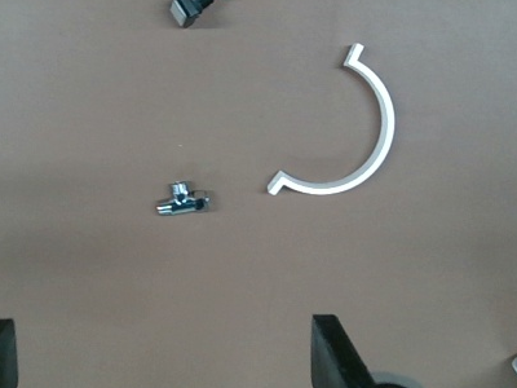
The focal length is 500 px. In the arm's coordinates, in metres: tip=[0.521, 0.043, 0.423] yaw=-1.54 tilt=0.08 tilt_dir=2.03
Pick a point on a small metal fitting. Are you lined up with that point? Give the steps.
Small metal fitting: at (184, 201)
Where the gripper would land: (215, 147)
Error right in the image ≈ -0.036 m
Error up in the image ≈ -0.061 m
Image right, in the arm's axes = (cos(yaw), sin(yaw)) = (cos(-1.54), sin(-1.54)) = (0.031, -1.000)
Image up, in the arm's axes = (-sin(yaw), cos(yaw)) = (1.000, 0.031)
Move = error right × image right + error up × image up = -0.036 × (0.031, -1.000) + (-0.061) × (1.000, 0.031) = (-0.062, 0.034) m
Goal = tip + move = (0.521, 0.043) + (-0.062, 0.034) = (0.459, 0.077) m
Distance to move = √((-0.062)² + 0.034²) = 0.071 m
Lined up (within 0.02 m)? 0.071 ≥ 0.02, so no
